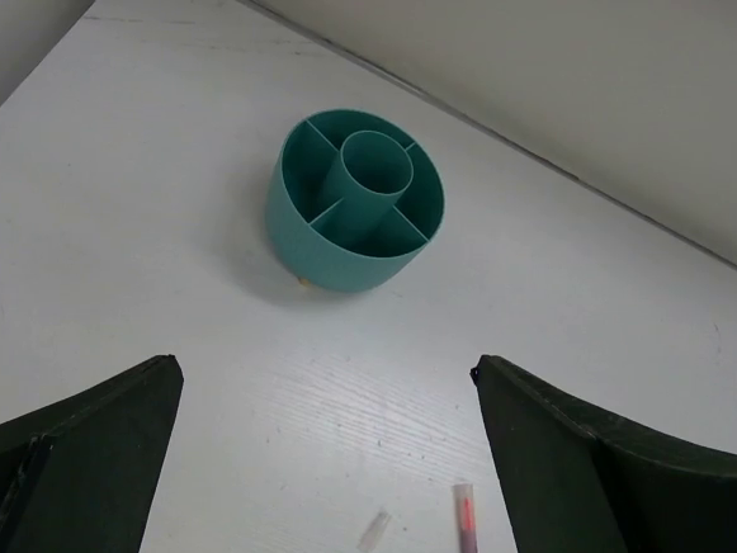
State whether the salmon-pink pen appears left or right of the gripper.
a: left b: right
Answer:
b: right
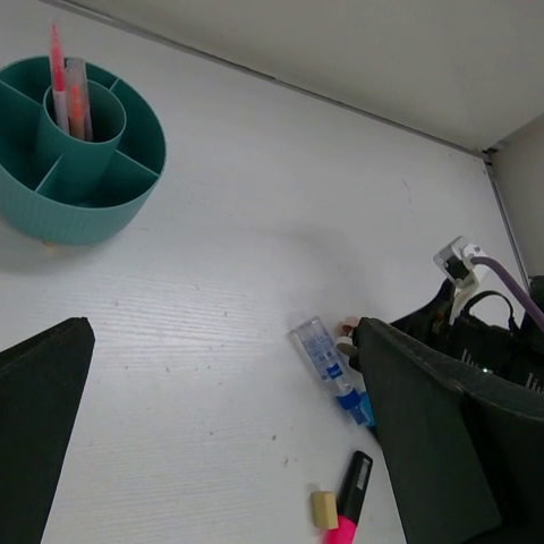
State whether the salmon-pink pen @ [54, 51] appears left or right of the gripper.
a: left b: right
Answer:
a: left
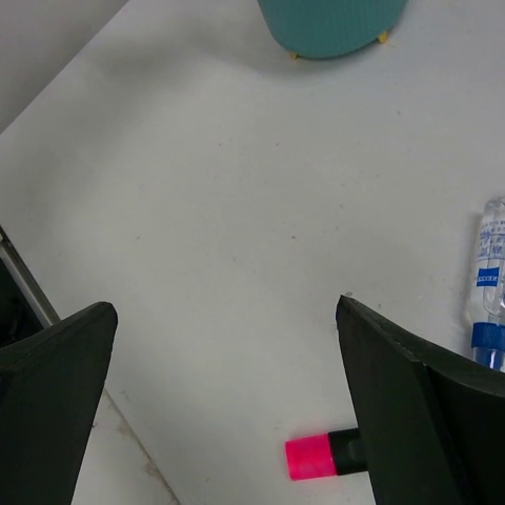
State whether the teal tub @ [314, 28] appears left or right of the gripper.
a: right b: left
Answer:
a: right
